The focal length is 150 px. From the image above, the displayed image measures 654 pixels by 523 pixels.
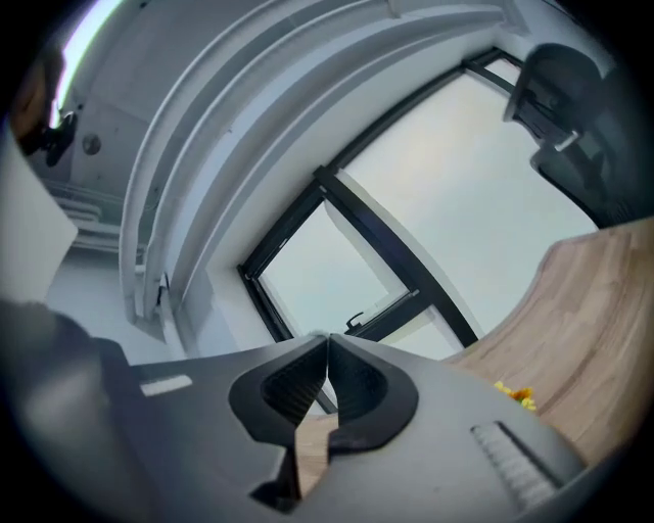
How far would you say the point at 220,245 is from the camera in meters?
0.825

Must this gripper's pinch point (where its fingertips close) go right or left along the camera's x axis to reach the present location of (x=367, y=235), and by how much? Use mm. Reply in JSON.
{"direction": "right", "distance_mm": 197}

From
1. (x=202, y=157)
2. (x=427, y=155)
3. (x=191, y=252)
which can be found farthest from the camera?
(x=191, y=252)

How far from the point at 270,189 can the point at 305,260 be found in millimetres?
461

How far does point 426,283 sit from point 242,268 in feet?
3.946

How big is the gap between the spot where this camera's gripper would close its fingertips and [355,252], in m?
0.749

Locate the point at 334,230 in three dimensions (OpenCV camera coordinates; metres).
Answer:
(0.031, -0.164, 0.878)

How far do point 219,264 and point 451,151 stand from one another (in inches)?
63.32

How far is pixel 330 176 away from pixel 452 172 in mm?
671

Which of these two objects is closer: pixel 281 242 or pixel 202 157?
pixel 202 157

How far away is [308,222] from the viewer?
0.939m

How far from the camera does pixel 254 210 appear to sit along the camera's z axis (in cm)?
80.6

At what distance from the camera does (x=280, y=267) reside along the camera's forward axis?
1.021 m

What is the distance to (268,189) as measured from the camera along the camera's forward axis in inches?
29.44

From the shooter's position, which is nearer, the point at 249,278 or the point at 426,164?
the point at 426,164

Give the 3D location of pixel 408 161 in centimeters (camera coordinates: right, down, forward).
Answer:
(43.9, -53.9, 72.1)

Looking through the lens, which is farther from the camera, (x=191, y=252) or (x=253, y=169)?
(x=191, y=252)

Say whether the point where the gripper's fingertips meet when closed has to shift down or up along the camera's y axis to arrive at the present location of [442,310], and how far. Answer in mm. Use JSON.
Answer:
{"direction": "down", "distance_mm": 172}

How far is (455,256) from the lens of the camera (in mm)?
630

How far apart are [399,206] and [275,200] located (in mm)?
692

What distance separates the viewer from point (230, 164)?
0.702 meters

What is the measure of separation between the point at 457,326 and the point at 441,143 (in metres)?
0.966

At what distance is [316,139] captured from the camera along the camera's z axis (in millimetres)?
659

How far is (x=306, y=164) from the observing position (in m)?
0.769

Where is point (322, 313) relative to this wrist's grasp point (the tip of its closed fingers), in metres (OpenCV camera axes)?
(-0.034, 0.277, 0.798)

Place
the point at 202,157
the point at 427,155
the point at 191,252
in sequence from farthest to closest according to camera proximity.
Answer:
the point at 191,252, the point at 427,155, the point at 202,157

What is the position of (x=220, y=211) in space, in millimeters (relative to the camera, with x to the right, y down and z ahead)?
(-706, -303, 857)
